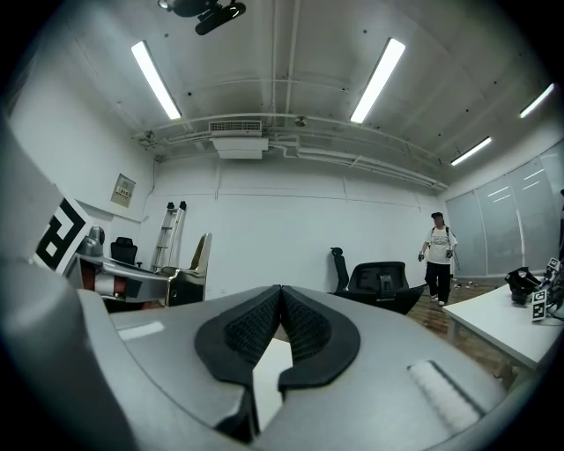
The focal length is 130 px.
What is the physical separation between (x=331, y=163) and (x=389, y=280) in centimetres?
1231.3

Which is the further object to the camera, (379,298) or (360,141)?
(360,141)

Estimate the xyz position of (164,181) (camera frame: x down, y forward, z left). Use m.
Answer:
(-4.091, 10.784, 11.710)

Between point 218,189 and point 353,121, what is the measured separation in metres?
11.248

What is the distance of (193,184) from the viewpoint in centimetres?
1087.9

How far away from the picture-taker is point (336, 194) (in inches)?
442.85

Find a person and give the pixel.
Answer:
[438,255]

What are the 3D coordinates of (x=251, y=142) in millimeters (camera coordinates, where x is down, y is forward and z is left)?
(-5920, 8942, 2105)

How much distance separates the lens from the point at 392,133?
9.944m

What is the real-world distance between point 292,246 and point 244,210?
15.362 ft

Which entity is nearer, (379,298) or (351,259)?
(379,298)

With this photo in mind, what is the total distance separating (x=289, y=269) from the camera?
9634mm

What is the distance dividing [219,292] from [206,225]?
538.8 centimetres

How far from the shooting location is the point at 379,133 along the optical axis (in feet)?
24.524

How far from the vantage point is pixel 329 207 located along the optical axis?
10.917 meters

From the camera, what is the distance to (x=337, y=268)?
8.913 m

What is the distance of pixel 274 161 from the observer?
38.493 ft
